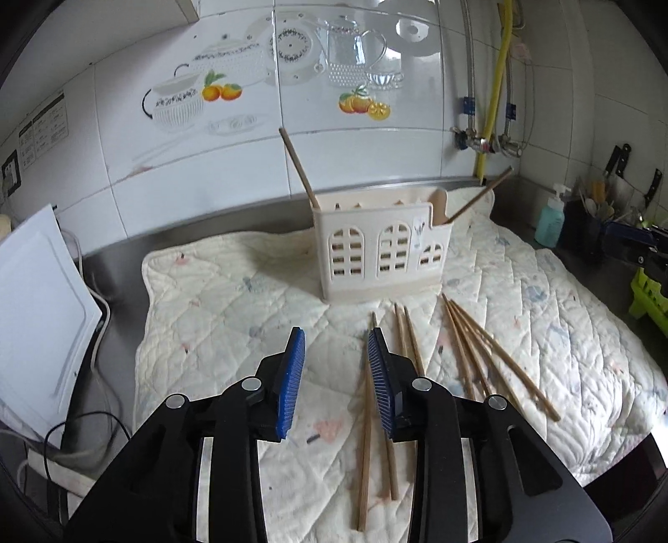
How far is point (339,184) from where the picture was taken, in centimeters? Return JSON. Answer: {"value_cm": 46.0}
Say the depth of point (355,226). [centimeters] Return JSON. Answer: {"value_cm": 30.1}
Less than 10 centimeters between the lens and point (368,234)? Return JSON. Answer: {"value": false}
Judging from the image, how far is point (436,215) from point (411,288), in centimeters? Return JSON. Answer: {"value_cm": 11.6}
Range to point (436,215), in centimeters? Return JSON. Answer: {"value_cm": 35.8}
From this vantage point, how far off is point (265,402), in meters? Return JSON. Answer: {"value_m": 0.074}
